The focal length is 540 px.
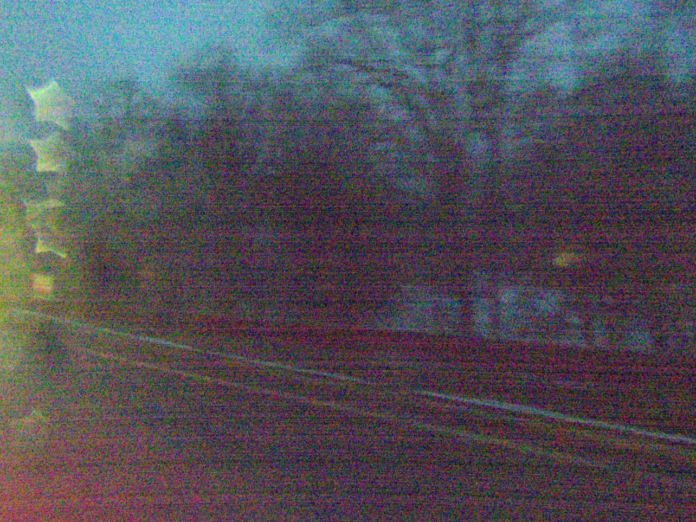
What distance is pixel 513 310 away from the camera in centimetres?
2468

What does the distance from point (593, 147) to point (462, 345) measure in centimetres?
1209

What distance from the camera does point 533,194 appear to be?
28.9m

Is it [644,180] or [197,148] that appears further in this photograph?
[197,148]

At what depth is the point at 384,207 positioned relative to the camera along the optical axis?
39752mm

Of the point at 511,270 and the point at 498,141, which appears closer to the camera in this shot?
the point at 511,270

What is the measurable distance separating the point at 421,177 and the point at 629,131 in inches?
583

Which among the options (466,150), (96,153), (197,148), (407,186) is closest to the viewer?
(466,150)

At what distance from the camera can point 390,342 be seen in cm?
2612

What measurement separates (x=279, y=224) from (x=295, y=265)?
8.48 meters

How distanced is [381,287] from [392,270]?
1.88m

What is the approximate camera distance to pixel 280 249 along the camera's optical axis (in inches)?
1407

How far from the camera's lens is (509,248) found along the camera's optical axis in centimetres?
2622

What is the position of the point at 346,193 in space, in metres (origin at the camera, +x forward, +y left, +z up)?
(43.03, 0.17, 5.22)

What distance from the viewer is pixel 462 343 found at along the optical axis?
95.2ft

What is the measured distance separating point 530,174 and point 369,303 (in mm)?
11585

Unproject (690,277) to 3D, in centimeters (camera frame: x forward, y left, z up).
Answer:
(2123, -1258, -59)

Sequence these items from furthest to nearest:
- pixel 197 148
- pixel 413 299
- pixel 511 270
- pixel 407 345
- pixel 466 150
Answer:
pixel 197 148
pixel 466 150
pixel 413 299
pixel 511 270
pixel 407 345

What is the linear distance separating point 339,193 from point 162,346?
16.2 meters

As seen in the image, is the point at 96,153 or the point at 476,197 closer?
the point at 476,197

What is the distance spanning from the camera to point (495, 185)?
104 feet

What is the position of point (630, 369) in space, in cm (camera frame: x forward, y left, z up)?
(1823, -896, -337)

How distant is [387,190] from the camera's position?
1414 inches
